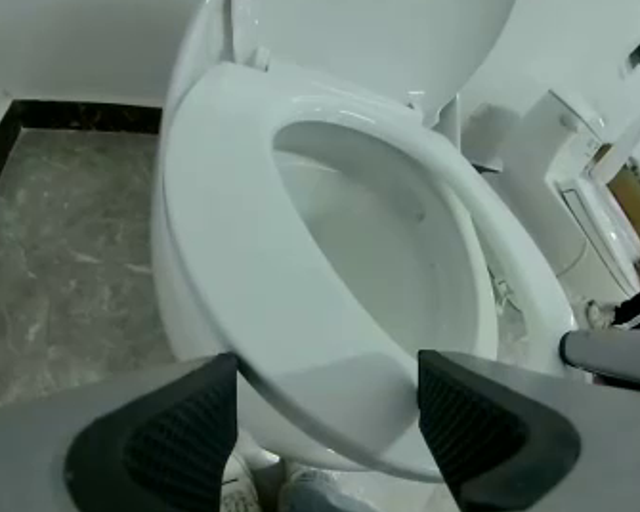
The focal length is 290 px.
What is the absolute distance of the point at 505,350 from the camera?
90.3cm

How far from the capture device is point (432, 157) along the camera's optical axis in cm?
34.0

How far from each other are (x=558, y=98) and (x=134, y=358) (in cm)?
132.0

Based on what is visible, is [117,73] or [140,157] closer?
[117,73]

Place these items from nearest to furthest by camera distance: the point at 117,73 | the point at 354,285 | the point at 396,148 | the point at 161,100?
the point at 396,148, the point at 354,285, the point at 117,73, the point at 161,100

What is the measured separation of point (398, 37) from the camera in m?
0.311

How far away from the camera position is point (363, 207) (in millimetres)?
451

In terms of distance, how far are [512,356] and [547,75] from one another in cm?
108.9

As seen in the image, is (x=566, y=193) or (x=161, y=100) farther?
(x=566, y=193)

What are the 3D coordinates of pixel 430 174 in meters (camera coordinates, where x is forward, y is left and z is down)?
(0.364, -0.150, -0.108)

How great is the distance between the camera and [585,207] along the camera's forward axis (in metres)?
0.693

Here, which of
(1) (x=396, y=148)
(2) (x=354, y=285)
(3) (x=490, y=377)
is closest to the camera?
(3) (x=490, y=377)

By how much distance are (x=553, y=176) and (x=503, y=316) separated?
533mm

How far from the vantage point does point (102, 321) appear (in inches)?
18.69

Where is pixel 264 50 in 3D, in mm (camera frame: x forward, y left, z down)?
(290, 68, -243)

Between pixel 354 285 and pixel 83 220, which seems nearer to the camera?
pixel 354 285

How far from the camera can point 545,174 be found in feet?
2.561

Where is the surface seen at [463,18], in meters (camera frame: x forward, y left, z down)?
(0.291, -0.199, -0.322)

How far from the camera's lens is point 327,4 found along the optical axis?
265mm

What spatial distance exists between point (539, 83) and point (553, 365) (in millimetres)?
1246

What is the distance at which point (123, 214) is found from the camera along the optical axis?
576mm

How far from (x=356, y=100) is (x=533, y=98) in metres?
1.141

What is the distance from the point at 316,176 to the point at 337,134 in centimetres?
8.1
